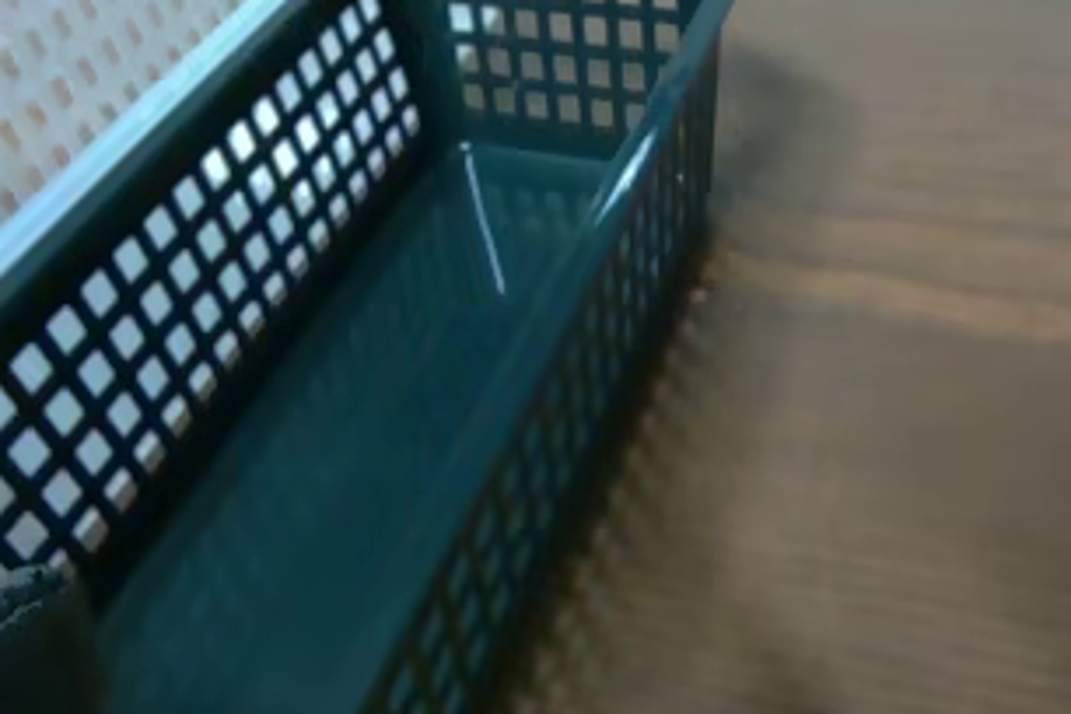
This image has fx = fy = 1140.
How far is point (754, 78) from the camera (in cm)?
42.6
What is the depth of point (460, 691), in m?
0.232
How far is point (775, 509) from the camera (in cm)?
28.7
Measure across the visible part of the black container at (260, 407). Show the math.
Physical size ≈ 14.2 cm
Edges: (30, 250), (481, 689)
Apparent size = √((481 - 30)² + (689 - 250)²) = 629 px
